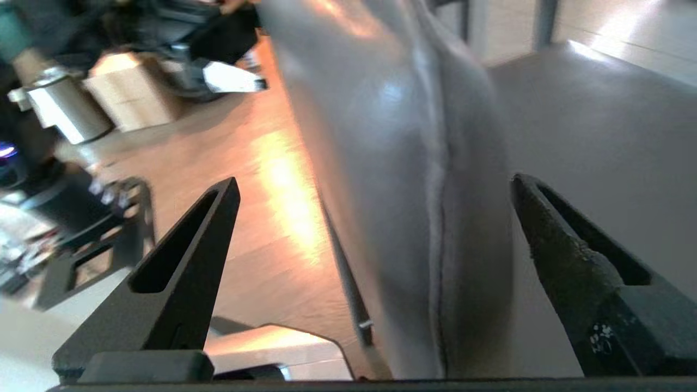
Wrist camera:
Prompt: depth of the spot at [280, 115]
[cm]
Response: Approx. 164 cm

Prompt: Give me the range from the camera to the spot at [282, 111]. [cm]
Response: Approx. 166 cm

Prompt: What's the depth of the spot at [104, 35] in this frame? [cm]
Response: Approx. 38 cm

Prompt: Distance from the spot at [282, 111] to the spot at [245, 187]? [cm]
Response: Approx. 48 cm

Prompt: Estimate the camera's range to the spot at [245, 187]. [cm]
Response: Approx. 136 cm

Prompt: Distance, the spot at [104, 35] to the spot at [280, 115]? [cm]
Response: Approx. 128 cm

